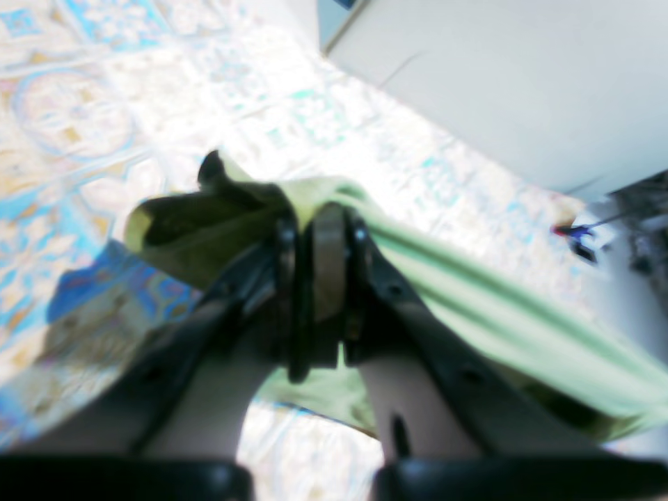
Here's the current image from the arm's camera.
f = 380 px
Work out how far the point at [458, 186] is from the camera's viewpoint. [cm] A rough figure will do. Digits only. 63
Please report the distance between the lens and the point at [327, 235]. [cm] A rough figure will do. Digits only. 10
Seen from the camera, which is farther off, the point at [374, 184] or the point at [539, 152]? point at [539, 152]
Along the viewing direction, how far away is the point at [655, 20] (cm)? A rough figure will do. Digits only. 50
